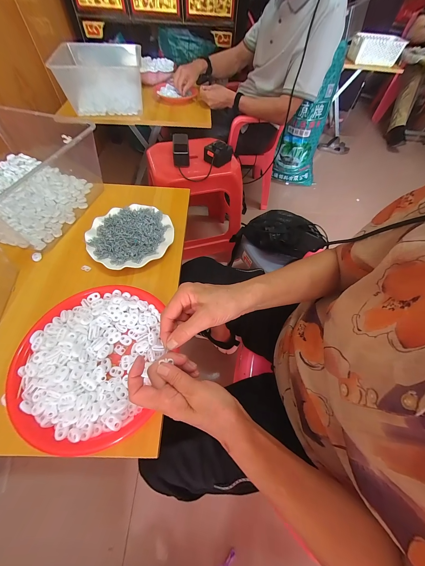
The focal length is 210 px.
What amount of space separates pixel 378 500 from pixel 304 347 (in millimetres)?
175

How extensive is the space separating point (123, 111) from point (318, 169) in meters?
1.40

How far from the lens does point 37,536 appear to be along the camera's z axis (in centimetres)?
61.7

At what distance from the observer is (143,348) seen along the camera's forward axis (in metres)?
0.34

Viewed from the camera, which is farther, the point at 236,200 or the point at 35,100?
the point at 35,100

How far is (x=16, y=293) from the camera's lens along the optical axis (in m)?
0.41

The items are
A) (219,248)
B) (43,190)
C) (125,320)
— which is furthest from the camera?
(219,248)

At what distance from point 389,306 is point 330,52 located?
3.228 feet

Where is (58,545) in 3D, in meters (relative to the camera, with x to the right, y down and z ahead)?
(-0.455, 0.776, 0.614)

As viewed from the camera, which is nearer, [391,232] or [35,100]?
[391,232]

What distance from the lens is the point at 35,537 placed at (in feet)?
2.02

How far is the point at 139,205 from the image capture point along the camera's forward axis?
50.3 centimetres

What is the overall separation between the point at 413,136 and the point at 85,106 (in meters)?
2.37

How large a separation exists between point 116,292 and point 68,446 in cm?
22.1

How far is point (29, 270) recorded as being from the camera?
42.6 cm

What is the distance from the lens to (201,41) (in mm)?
1075

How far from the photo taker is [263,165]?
107.0 centimetres

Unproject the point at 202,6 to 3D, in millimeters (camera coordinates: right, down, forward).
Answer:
(-53, -1468, 1103)

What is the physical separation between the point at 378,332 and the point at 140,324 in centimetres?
33.2

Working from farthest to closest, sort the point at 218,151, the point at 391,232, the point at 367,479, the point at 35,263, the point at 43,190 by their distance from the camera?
the point at 218,151 > the point at 43,190 > the point at 35,263 > the point at 391,232 > the point at 367,479

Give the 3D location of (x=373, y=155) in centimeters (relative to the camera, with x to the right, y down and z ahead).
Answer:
(128.5, -102.0, 165.7)

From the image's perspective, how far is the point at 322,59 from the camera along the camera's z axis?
2.332ft

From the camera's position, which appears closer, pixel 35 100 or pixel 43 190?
pixel 43 190
